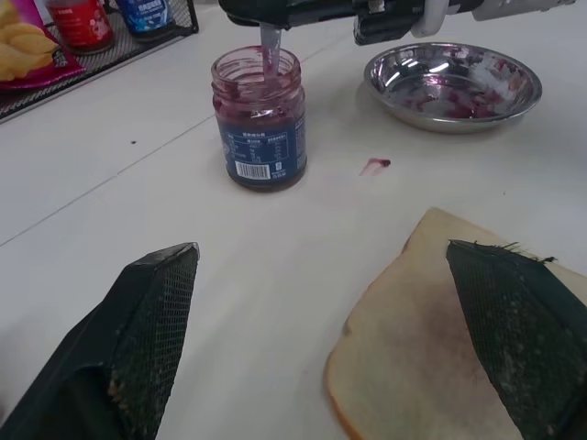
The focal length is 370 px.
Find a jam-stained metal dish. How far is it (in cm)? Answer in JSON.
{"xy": [445, 87], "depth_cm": 33.5}
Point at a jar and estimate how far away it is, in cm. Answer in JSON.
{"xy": [260, 110], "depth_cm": 20.6}
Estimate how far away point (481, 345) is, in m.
0.09
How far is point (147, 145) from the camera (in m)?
0.30
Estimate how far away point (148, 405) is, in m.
0.07
